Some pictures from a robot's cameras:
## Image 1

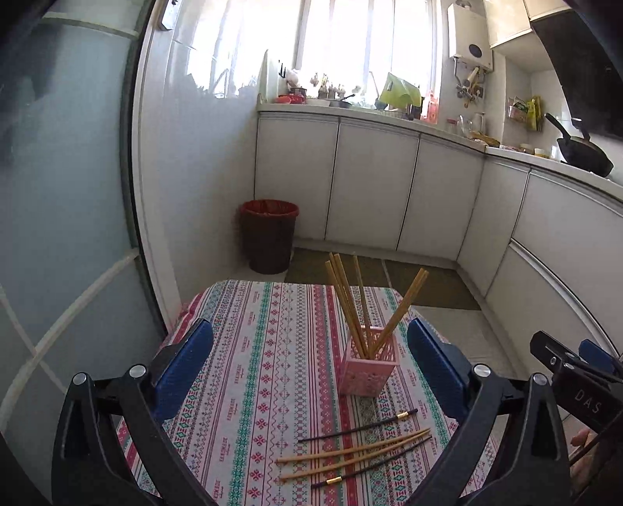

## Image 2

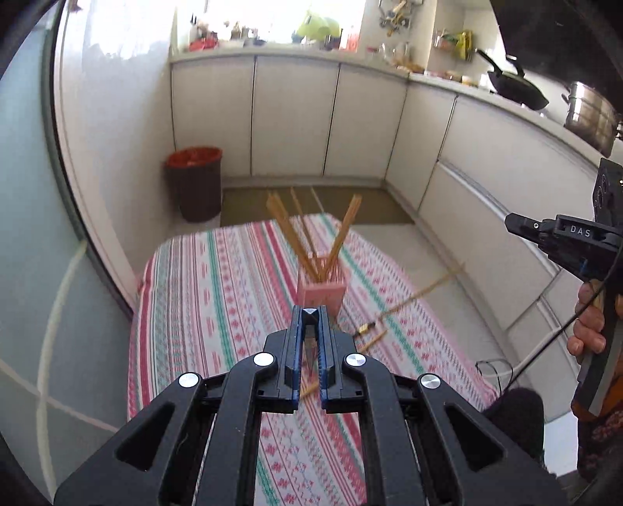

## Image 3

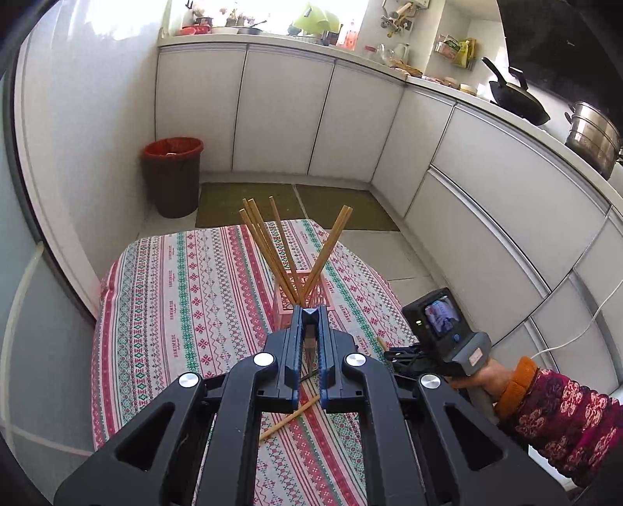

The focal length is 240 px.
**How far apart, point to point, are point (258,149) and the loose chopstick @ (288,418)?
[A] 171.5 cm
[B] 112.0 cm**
[B] 112.0 cm

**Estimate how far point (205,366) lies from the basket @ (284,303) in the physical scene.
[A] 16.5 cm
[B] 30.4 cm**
[A] 16.5 cm

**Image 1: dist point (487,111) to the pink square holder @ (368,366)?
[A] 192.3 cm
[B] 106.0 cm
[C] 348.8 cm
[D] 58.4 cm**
[A] 192.3 cm

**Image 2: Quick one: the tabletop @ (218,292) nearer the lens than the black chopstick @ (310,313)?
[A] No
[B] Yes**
[A] No

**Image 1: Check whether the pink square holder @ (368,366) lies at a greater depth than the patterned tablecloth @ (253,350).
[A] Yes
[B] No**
[B] No

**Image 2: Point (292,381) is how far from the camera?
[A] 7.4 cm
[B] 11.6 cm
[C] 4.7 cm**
[A] 7.4 cm

